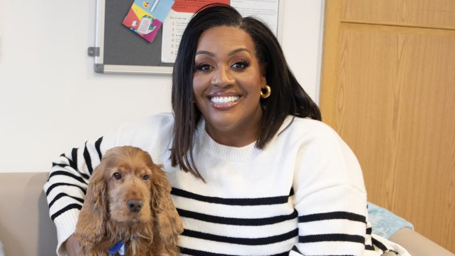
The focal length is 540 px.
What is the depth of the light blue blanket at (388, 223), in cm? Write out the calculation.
Edge pixels: (367, 209), (414, 228)
Real size ≈ 19.1 cm
Apparent size = √((414 − 367)² + (228 − 209)²) = 51 px
Depth = focal length × real size ÷ apparent size = 540 × 19.1 ÷ 51 = 202.2 cm
